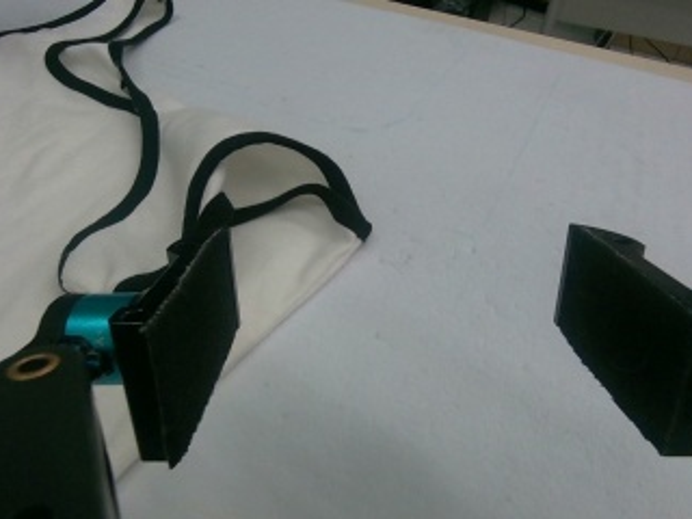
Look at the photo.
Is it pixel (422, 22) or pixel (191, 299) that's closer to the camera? pixel (191, 299)
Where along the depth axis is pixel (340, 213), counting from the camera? 21.2 centimetres
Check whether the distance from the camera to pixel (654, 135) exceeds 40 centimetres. no
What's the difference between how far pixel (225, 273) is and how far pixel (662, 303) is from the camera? 2.7 centimetres
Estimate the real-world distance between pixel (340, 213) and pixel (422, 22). 27.5 centimetres
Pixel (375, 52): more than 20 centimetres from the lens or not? yes
